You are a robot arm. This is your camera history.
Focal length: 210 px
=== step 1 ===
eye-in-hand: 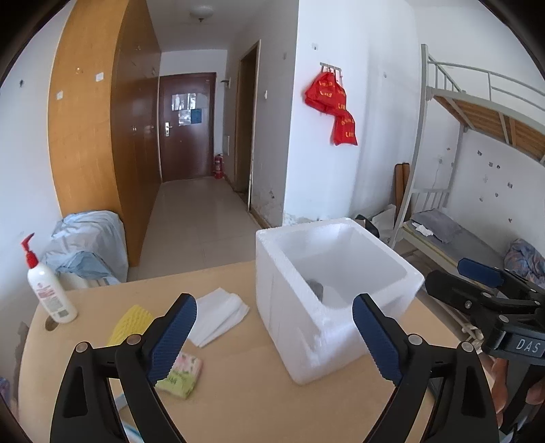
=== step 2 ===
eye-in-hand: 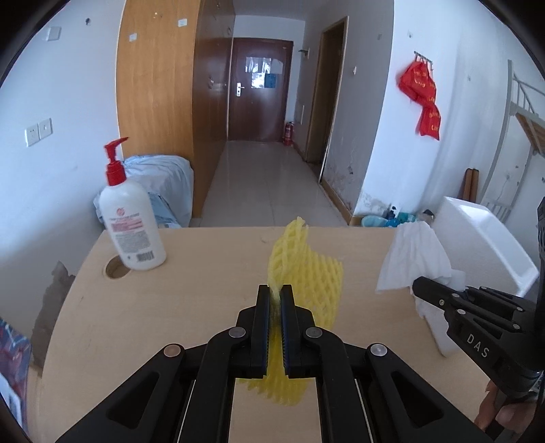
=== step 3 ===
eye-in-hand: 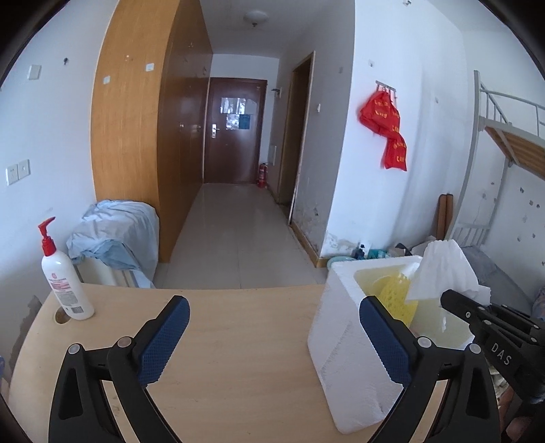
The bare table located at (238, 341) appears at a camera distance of 29.6 cm.
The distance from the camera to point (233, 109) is 311.9 cm.
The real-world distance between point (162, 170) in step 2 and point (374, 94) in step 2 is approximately 152.1 cm.
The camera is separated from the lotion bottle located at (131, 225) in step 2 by 22.6 cm.
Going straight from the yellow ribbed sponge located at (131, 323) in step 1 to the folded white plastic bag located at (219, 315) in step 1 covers 15.2 cm.
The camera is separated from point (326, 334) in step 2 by 7.5 cm.
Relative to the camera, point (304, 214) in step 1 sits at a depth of 175.7 cm.
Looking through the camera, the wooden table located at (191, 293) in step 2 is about 26.1 cm away.
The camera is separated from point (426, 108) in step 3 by 118.0 cm.
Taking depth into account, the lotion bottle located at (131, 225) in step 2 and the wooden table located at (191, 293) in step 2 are 12.2 cm apart.
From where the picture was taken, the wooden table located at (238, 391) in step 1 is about 23.0 cm away.
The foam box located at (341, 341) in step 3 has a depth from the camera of 20.3 cm.
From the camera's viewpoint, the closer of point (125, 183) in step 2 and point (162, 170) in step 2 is point (125, 183) in step 2.
